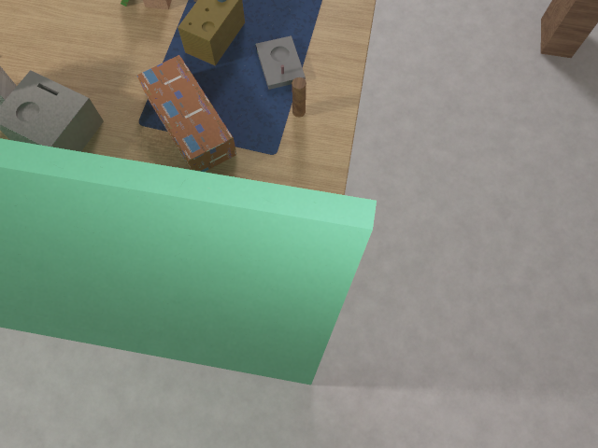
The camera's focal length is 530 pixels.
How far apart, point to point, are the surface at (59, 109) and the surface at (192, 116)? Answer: 8.4in
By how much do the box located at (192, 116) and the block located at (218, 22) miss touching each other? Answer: 1.7in
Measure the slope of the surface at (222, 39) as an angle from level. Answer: 90°
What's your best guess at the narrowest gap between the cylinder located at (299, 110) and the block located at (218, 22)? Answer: 6.8in
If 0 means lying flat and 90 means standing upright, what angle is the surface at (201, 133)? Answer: 0°
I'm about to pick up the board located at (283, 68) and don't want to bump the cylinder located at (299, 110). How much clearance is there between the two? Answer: 1.9in
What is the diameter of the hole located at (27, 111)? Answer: 1.5in
